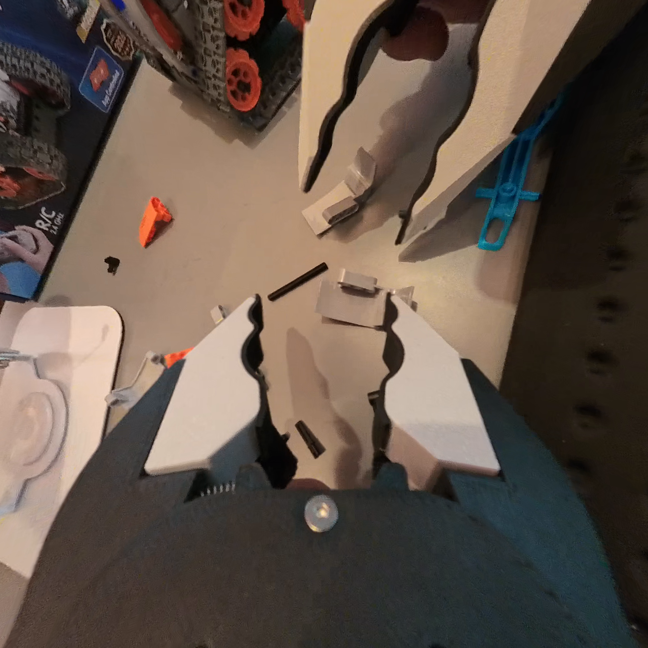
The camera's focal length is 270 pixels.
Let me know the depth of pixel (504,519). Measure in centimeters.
5.2
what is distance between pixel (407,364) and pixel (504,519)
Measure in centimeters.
4.4
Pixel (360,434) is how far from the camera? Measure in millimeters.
156
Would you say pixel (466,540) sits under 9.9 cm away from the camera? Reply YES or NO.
YES
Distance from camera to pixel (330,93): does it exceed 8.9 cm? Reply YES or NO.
YES
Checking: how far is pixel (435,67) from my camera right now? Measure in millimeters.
182
